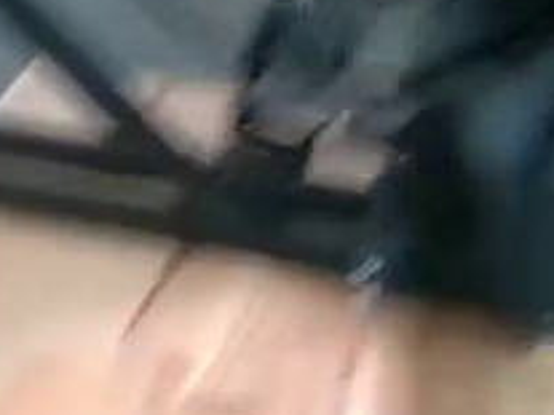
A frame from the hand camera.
Prompt: Please identify which of the spot at pixel (512, 22) and the spot at pixel (54, 175) is nearest the camera.
Response: The spot at pixel (512, 22)

Prompt: The spot at pixel (250, 250) is how far from the camera?
Response: 534 mm

Prompt: Nearer to camera: the spot at pixel (424, 68), or the spot at pixel (54, 244)?
Response: The spot at pixel (424, 68)

Prompt: Estimate the distance between the camera and the spot at pixel (207, 180).
Response: 559 mm

Prompt: Give me the depth of the spot at pixel (290, 199).
Response: 557 mm

Prompt: How distant is the spot at pixel (250, 250) from the spot at pixel (54, 175)?
Response: 143 mm

